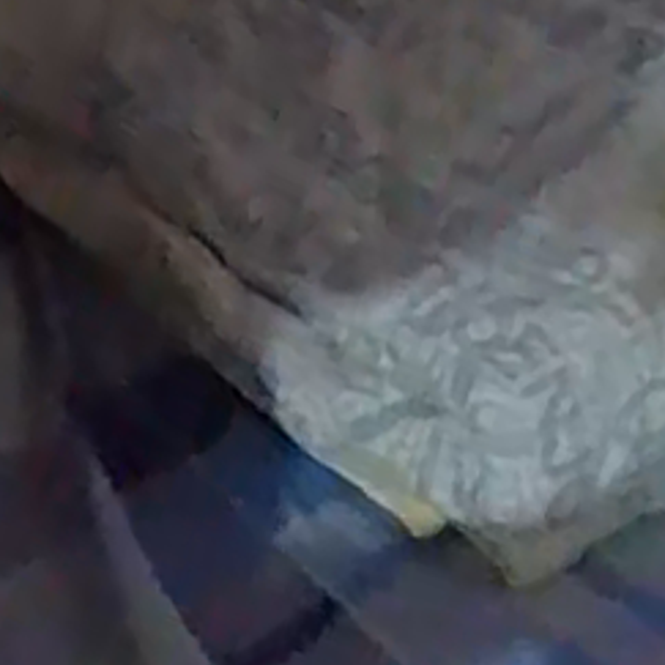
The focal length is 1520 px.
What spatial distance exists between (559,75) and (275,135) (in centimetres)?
15.6

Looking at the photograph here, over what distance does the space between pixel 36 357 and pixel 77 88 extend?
0.539ft

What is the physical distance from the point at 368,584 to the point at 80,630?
5.00 inches

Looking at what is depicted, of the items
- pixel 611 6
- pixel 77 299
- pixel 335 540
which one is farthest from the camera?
pixel 611 6

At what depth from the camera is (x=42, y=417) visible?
0.723 m

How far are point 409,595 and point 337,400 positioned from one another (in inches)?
3.68

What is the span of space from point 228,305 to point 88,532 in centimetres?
12.7

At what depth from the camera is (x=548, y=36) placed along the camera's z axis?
0.806 m

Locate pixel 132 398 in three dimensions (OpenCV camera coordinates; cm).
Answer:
(-9.4, 3.1, 72.7)

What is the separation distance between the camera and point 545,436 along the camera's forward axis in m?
0.626

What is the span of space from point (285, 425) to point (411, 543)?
8.0 centimetres

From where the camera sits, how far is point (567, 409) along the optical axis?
635 mm

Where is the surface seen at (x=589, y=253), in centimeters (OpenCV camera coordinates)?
(11.6, -3.6, 68.4)

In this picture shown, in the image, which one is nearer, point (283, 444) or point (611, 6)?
point (283, 444)

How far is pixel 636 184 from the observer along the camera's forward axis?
711 mm

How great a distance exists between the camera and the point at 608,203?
0.715 metres

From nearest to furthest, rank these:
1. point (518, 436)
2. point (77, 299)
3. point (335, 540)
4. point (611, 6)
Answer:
1. point (518, 436)
2. point (335, 540)
3. point (77, 299)
4. point (611, 6)

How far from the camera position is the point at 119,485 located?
69.3 centimetres

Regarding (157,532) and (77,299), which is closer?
(157,532)

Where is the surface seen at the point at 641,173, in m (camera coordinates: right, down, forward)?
(0.147, -0.076, 0.718)

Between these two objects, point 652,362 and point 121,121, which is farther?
point 121,121

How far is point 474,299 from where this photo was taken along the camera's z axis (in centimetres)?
66.3

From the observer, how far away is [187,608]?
0.655 m
